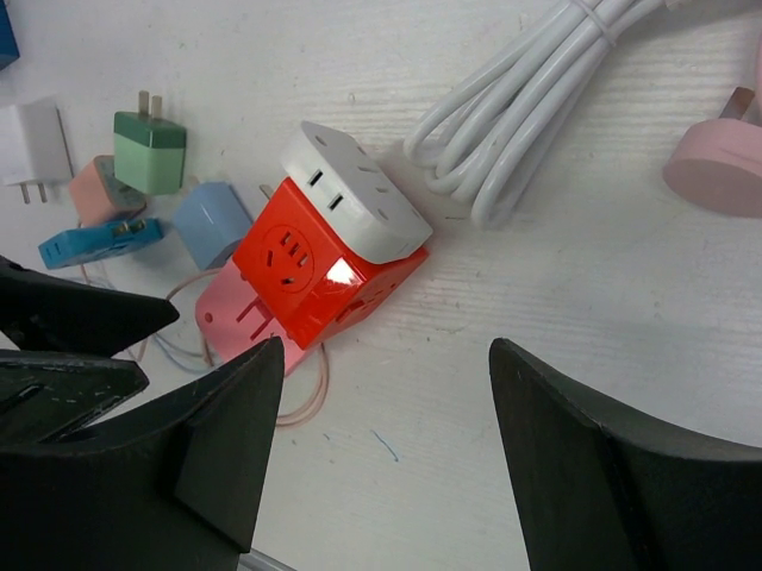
Identify which of the white plug block at (x=355, y=194) and the pink plug at (x=714, y=167) is closer to the gripper's fingertips.
1. the white plug block
2. the pink plug
-> 1. the white plug block
So in this frame, is the gripper off to the right or the left of the red cube socket at (x=312, y=271)?
1. left
2. right
-> 2. right
Judging by the image, which way, down or up, should the pink plug at (x=714, y=167) go to reach the red cube socket at (x=312, y=271)?
1. down
2. up
-> 1. down
